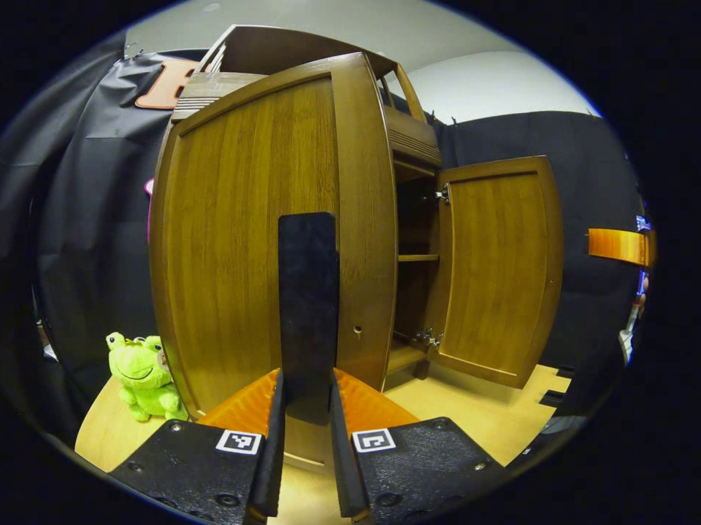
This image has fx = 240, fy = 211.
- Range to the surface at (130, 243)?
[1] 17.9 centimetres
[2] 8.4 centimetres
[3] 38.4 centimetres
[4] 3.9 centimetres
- 3
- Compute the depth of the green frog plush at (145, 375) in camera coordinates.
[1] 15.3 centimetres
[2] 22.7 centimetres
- 2
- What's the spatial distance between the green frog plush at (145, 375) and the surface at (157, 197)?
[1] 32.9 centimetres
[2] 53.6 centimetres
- 1
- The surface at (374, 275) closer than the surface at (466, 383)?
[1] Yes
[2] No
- 1
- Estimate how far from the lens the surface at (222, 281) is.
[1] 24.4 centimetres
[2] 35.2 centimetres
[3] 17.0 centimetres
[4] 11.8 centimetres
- 3
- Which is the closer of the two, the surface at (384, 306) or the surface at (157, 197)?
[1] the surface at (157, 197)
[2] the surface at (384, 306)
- 2
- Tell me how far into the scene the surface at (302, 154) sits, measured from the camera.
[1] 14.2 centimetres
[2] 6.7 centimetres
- 1
